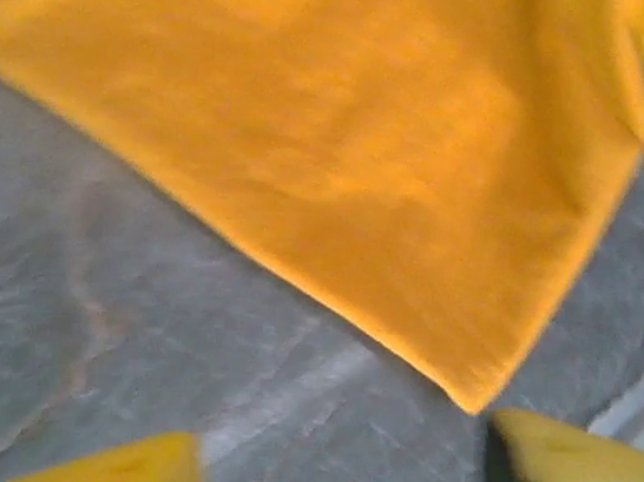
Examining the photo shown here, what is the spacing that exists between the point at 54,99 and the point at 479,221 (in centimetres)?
14.0

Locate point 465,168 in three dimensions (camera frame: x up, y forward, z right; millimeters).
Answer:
(25, 223, 49)

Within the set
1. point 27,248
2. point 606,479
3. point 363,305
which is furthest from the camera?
point 363,305

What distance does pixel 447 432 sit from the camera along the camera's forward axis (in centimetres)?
23.4

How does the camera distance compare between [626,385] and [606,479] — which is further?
[626,385]

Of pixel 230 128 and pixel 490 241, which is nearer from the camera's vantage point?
pixel 230 128

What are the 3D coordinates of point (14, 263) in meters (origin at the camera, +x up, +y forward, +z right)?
(-0.006, 0.182, -0.085)

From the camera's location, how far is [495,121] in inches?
8.96

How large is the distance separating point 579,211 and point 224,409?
0.13 metres

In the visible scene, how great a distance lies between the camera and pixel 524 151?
22.8 cm

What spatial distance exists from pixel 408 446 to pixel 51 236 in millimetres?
134

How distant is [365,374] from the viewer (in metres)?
0.22

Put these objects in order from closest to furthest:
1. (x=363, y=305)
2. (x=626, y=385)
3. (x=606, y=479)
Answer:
1. (x=606, y=479)
2. (x=363, y=305)
3. (x=626, y=385)

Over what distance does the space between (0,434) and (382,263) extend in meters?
0.12

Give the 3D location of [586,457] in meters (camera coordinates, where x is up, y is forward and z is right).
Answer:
(-0.025, 0.076, 0.030)

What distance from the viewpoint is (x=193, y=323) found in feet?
0.66

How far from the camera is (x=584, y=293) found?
25.8 centimetres

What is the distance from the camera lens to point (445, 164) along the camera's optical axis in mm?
221

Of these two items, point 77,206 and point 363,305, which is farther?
point 363,305

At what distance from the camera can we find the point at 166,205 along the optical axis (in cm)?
19.7

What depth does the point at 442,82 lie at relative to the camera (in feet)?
0.72

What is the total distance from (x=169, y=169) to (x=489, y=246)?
0.364 ft

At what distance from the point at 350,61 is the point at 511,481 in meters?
0.16
